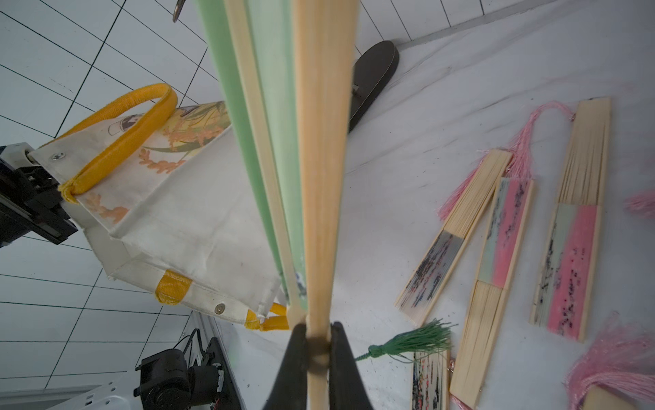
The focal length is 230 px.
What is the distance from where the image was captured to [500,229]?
0.794 feet

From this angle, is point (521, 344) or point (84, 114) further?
point (84, 114)

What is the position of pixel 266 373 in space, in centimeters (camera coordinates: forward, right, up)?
(40.9, -9.6, -28.1)

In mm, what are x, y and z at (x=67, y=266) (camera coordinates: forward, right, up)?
(538, -595, -135)

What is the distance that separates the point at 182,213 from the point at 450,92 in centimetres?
39.5

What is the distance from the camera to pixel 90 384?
612 millimetres

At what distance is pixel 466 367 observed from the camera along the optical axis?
0.714 ft

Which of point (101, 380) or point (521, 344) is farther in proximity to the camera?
point (101, 380)

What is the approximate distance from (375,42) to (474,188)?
1.263 feet

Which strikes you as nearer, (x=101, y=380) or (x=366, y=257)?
(x=366, y=257)

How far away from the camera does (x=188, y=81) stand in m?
0.59

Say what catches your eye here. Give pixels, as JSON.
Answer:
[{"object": "green fan", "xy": [283, 142]}]

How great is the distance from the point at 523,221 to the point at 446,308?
114 millimetres

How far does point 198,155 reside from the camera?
0.709 feet

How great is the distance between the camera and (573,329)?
17.9 cm

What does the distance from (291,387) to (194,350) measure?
0.70m

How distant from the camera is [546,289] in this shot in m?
0.20

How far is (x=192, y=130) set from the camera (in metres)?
0.25
